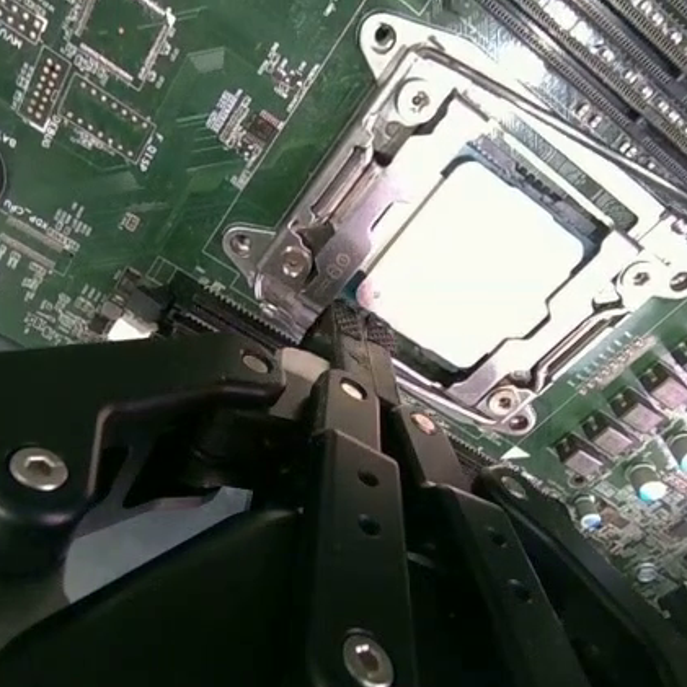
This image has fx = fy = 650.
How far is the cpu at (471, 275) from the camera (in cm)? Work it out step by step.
Physical size ≈ 4.4 cm
Edge pixels: (418, 344), (532, 199)
Apparent size = sqrt((532 - 418)^2 + (344 - 199)^2) = 184 px
Distance from the camera = focal length * physical size / apparent size = 650 * 4.4 / 184 = 15.5 cm
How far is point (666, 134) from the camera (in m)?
0.137
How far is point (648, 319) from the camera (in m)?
0.166
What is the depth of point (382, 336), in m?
0.158
